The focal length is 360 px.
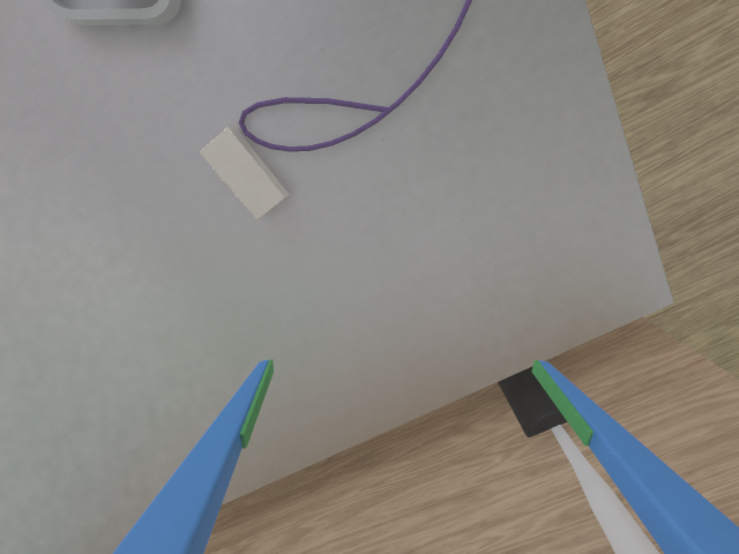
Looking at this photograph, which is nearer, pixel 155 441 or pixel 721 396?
pixel 721 396

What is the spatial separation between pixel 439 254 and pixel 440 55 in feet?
0.646

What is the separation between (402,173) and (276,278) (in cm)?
18.6

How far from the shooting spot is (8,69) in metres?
0.346

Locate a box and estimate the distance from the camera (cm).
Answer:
(244, 172), 36.0 cm

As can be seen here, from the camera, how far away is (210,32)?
33.7 cm

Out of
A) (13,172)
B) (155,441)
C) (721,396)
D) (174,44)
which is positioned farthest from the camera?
(155,441)

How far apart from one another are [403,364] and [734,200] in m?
1.212

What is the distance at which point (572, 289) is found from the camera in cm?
43.4

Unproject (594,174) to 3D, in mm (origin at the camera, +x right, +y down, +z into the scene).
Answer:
(238, -108, 386)

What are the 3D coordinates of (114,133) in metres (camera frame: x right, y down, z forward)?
(-0.256, -0.145, 0.367)

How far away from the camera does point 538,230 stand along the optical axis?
0.408 m

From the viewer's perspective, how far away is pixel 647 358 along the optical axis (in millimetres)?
500

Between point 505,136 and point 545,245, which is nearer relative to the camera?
point 505,136

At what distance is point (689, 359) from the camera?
1.536 ft

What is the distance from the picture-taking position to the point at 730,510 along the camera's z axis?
0.331 metres

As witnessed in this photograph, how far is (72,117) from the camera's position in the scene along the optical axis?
361 millimetres

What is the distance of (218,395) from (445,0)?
51.3 cm
